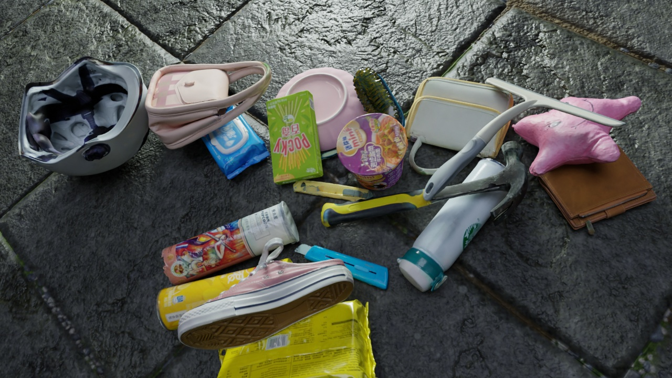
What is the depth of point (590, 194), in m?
0.71
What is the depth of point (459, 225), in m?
0.70
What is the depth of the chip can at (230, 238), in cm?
79.4
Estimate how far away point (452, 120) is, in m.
0.79
